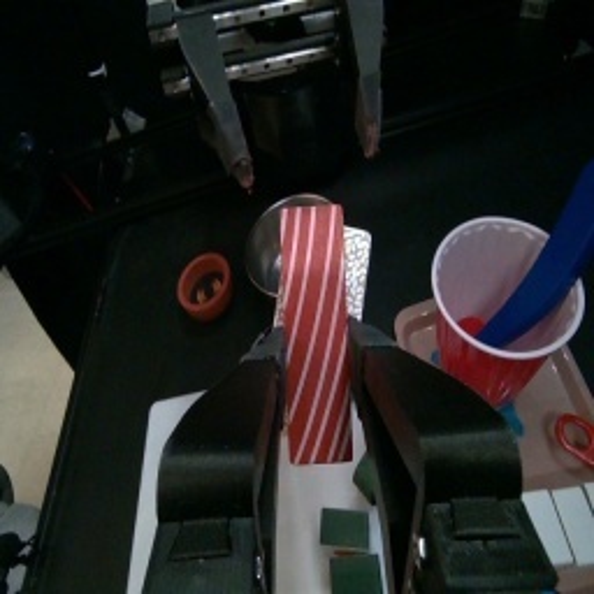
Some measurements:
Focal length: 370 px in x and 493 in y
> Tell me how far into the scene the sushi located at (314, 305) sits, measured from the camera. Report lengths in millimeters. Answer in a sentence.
The range from the camera to the sushi located at (314, 305) is 138 millimeters.
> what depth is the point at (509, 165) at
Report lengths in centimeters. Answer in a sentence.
From the lens, the point at (509, 165) is about 46 centimeters away.
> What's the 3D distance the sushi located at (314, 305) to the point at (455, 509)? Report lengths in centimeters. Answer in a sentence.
The Euclidean distance from the sushi located at (314, 305) to the point at (455, 509) measures 8 centimeters.
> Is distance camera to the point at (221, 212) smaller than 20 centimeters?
nope
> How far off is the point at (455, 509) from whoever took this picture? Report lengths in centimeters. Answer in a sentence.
Seen from the camera, the point at (455, 509) lies at a depth of 7 centimeters.
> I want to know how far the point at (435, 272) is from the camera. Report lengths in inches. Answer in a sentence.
From where the picture was taken, the point at (435, 272) is about 10 inches away.
